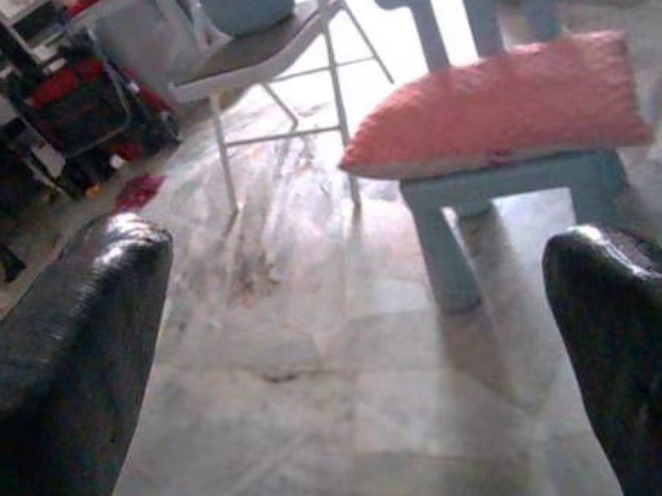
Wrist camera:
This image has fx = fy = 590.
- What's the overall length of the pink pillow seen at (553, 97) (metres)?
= 0.391
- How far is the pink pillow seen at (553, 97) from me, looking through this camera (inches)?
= 31.3
